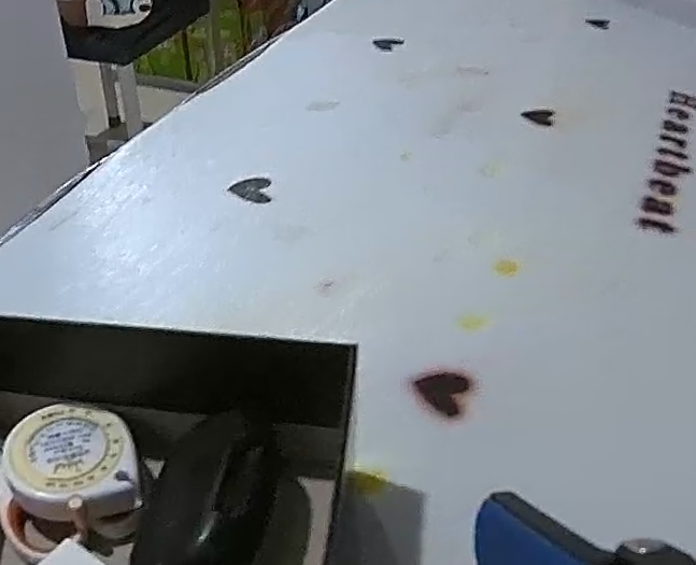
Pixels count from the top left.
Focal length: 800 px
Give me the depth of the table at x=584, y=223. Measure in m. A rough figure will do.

I'd estimate 0.46m.

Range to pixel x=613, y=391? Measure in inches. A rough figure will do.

Around 14in.

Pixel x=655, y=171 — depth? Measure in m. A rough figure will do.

I'd estimate 0.50m.

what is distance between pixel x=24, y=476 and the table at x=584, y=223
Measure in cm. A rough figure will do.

~33cm

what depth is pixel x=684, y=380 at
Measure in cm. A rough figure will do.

I'd estimate 36cm.

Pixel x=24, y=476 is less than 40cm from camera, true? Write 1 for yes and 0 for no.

1

